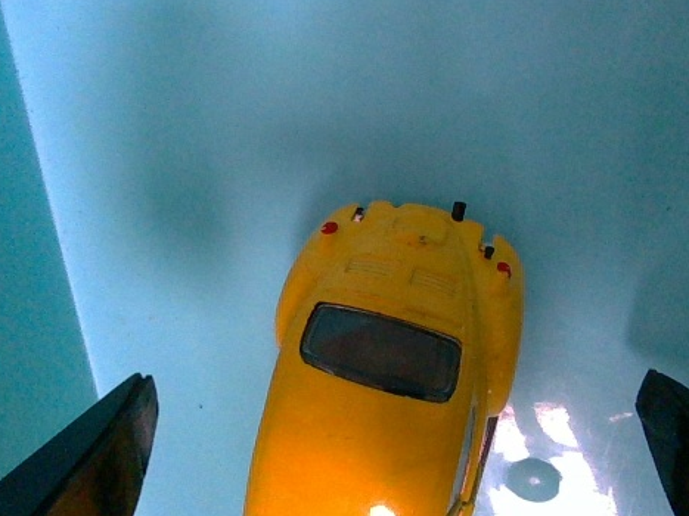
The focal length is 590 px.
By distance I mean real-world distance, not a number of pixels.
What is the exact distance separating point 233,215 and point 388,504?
0.080 m

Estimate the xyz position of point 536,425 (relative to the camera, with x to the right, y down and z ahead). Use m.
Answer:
(0.041, 0.036, 0.128)

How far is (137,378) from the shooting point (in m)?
0.091

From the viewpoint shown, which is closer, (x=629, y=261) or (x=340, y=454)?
(x=340, y=454)

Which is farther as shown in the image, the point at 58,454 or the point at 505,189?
the point at 505,189

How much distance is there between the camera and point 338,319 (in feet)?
0.306

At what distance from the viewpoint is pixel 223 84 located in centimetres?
13.6

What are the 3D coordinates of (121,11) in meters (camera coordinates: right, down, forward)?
(-0.054, -0.060, 0.140)

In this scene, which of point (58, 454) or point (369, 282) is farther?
point (369, 282)

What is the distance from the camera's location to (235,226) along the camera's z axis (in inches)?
5.59

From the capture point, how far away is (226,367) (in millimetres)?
152

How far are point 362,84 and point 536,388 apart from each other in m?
0.075

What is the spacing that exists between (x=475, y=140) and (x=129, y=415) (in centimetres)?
8.3

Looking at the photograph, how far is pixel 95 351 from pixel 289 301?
0.077m

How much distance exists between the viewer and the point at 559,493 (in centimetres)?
12.9

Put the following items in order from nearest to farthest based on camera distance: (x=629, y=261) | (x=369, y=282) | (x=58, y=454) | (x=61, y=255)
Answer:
1. (x=58, y=454)
2. (x=369, y=282)
3. (x=629, y=261)
4. (x=61, y=255)

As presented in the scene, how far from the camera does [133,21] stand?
0.140m

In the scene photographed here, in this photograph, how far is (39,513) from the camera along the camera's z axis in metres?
0.066

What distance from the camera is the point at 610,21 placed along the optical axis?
0.366 feet

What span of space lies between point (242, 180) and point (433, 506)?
0.277 feet

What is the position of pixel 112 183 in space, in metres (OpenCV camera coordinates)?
(-0.060, -0.019, 0.151)

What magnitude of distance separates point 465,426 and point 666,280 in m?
0.055

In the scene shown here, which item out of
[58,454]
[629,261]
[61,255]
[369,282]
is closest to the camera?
[58,454]
